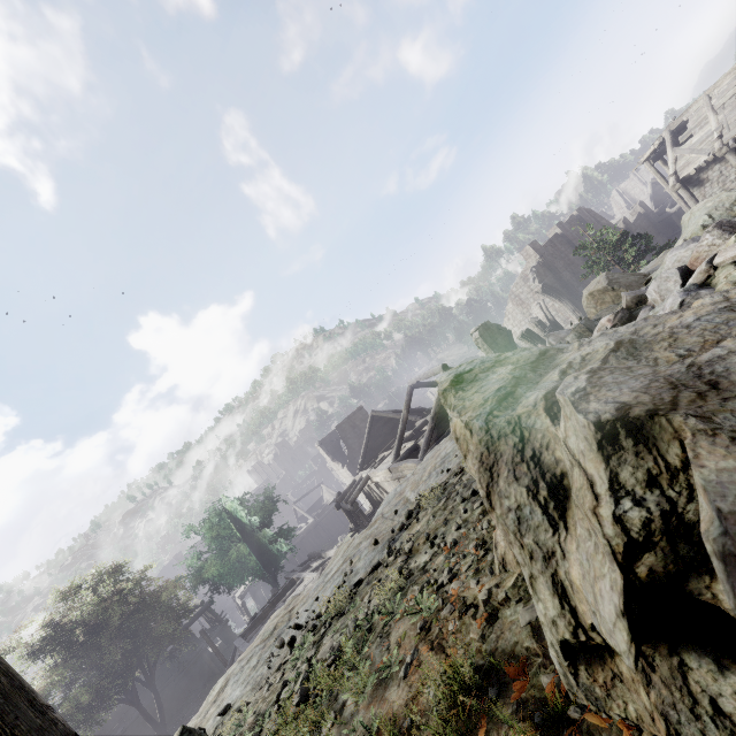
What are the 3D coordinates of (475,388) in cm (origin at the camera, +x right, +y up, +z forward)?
(73, -14, 250)

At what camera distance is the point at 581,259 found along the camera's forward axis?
36.1m

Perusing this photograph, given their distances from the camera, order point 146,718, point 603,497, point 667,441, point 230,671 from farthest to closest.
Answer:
1. point 146,718
2. point 230,671
3. point 603,497
4. point 667,441

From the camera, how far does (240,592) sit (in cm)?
4066

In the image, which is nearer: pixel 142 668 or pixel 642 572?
pixel 642 572

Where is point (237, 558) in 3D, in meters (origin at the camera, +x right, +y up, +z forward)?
(-9.94, -14.49, 28.02)

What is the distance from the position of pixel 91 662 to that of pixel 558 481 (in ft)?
108

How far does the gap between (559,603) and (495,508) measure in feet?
1.41

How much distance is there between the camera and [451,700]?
2031 mm

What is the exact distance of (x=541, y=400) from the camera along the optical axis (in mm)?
1799

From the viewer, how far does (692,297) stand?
140 inches

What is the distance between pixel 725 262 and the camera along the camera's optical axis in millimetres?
3594

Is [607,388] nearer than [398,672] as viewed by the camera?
Yes

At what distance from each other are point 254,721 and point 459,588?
2.67 m

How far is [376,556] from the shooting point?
5.66 metres

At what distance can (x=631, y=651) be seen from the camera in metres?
1.11

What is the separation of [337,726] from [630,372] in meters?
3.13

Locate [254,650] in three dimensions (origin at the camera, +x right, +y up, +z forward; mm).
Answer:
(-1780, -4435, 5781)

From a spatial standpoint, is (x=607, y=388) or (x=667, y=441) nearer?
(x=667, y=441)

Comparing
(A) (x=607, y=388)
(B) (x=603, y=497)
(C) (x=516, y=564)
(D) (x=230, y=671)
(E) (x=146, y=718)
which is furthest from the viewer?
(E) (x=146, y=718)

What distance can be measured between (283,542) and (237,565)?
5.39m

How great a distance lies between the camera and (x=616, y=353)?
2070mm

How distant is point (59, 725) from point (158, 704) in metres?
34.4
